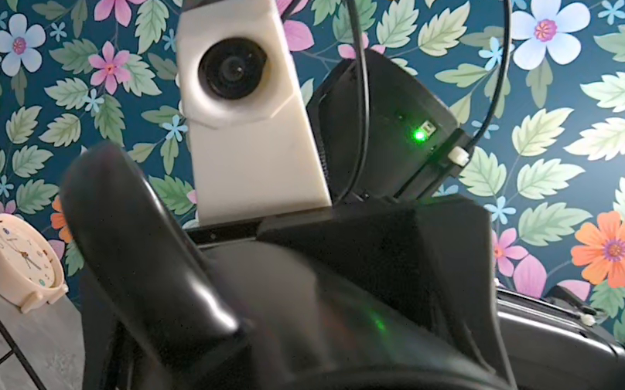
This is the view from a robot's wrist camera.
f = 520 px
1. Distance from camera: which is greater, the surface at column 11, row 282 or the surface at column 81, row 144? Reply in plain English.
In terms of distance to the camera, between the surface at column 11, row 282 and the surface at column 81, row 144 the larger belongs to the surface at column 81, row 144.
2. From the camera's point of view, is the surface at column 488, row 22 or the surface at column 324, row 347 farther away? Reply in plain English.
For the surface at column 324, row 347 versus the surface at column 488, row 22, the deeper object is the surface at column 488, row 22.
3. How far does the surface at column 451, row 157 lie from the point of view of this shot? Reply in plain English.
The surface at column 451, row 157 is at a depth of 0.291 metres.
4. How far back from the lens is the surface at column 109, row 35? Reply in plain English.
Looking through the camera, the surface at column 109, row 35 is about 0.742 metres away.
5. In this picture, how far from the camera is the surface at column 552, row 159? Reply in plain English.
The camera depth at the surface at column 552, row 159 is 0.792 metres.
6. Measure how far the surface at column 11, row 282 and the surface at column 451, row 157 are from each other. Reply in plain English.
The direct distance between the surface at column 11, row 282 and the surface at column 451, row 157 works out to 0.498 metres.
